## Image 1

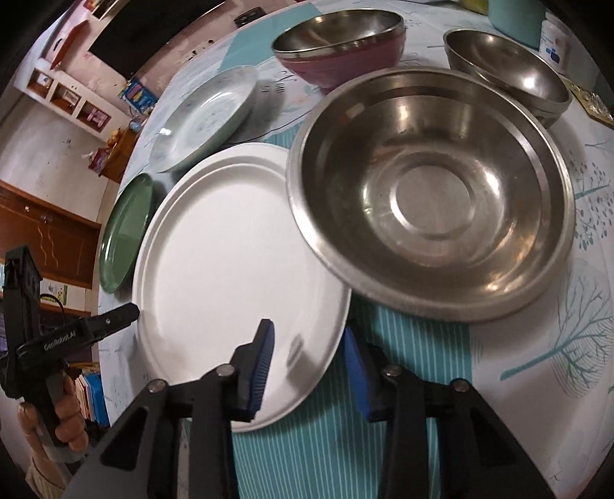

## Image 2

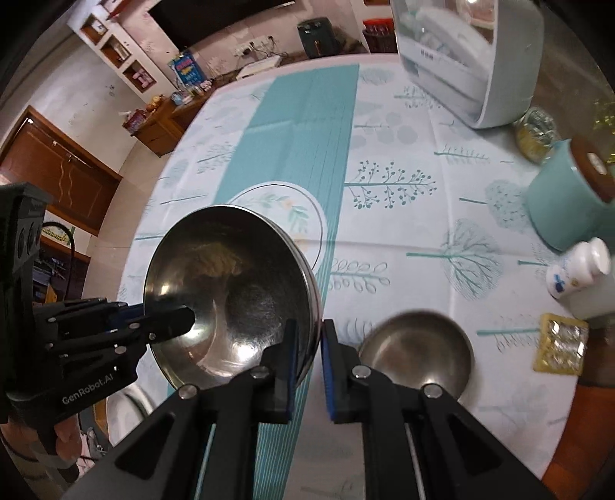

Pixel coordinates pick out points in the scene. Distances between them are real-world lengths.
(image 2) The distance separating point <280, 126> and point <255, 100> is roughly 169 mm.
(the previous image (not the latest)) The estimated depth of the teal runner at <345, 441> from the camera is 117 mm.
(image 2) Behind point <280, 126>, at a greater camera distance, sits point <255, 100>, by 69 mm.
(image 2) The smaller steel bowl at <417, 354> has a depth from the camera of 185 mm.
